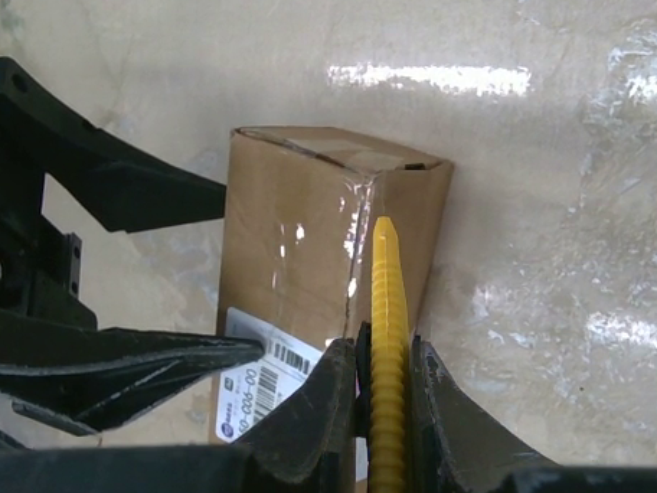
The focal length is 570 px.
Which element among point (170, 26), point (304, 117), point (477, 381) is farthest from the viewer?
point (170, 26)

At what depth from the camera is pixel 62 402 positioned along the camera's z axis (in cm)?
23.1

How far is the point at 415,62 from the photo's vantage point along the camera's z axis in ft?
0.878

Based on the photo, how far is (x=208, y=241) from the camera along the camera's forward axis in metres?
0.381

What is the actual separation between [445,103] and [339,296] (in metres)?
0.104

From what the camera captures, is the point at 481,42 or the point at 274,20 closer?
the point at 481,42

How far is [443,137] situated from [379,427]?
18.2 cm

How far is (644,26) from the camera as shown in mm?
206

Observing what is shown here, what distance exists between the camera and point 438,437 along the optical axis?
0.264ft

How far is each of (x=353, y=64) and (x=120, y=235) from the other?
0.242 metres

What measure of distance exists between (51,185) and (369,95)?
0.319 m

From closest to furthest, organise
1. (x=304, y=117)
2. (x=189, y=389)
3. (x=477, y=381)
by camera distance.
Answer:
(x=477, y=381) < (x=304, y=117) < (x=189, y=389)

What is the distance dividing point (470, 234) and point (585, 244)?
0.054 m

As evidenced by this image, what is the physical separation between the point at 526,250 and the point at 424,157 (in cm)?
6.2

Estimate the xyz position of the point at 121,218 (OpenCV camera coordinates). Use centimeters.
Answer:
(-10.3, -1.4, 29.8)

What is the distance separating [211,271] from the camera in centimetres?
38.5

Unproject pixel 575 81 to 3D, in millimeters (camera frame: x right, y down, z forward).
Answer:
(100, -67, 224)

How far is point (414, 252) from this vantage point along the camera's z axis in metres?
0.248

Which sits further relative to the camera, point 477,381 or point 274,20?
point 274,20

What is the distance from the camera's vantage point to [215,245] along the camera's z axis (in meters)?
0.377

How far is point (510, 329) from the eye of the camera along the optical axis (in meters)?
0.259

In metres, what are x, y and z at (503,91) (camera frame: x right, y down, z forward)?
(0.076, -0.067, 0.244)
